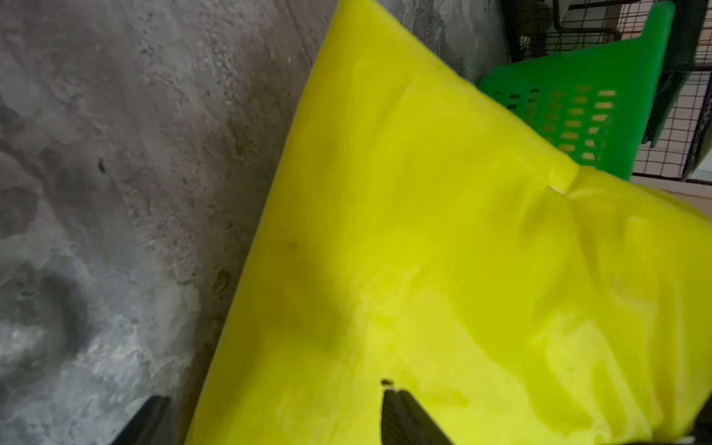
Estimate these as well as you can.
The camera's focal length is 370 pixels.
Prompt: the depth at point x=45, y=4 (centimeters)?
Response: approximately 6.3 centimeters

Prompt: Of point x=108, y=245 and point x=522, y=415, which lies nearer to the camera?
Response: point x=108, y=245

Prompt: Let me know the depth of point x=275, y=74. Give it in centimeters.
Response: approximately 12.0 centimeters

